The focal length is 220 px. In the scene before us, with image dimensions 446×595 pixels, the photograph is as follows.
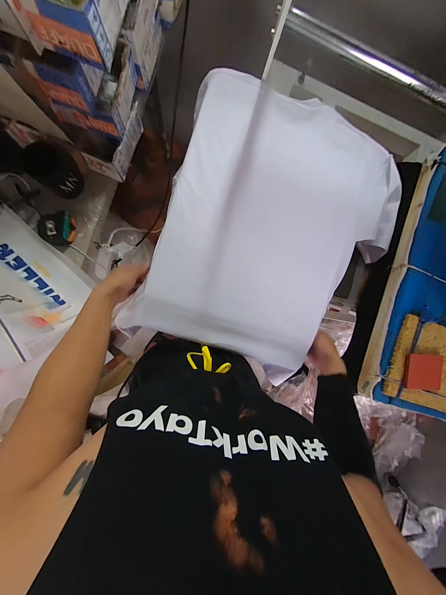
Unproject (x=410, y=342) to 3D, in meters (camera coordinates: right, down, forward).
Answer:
(0.413, 0.100, 0.480)

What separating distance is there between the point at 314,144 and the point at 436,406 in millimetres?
661

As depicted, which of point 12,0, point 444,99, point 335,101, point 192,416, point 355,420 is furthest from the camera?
point 335,101

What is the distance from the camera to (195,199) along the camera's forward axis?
0.464m

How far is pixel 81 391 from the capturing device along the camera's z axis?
33.4 cm

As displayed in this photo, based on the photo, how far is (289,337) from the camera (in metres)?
0.509

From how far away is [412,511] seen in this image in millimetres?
1633

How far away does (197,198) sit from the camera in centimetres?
46.5

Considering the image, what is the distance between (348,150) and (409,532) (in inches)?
101.36

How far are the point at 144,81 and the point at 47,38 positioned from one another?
0.990ft

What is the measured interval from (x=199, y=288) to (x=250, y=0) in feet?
2.728

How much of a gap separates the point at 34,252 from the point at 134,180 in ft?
3.269

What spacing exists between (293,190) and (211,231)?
0.211 meters

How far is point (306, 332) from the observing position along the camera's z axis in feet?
1.682

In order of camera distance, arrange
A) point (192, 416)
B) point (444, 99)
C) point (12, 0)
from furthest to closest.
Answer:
point (444, 99)
point (12, 0)
point (192, 416)

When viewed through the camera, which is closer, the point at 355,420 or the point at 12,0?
the point at 12,0

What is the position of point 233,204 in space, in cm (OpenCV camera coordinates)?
(2.4, -20.5, 48.1)

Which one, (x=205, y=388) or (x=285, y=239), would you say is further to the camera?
(x=285, y=239)

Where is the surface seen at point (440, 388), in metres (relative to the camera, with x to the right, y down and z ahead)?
(0.487, 0.205, 0.488)

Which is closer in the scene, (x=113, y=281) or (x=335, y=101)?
(x=113, y=281)

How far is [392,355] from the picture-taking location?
48.5cm

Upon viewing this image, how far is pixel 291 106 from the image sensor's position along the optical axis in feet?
1.654

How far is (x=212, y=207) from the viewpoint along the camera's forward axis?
1.551 ft
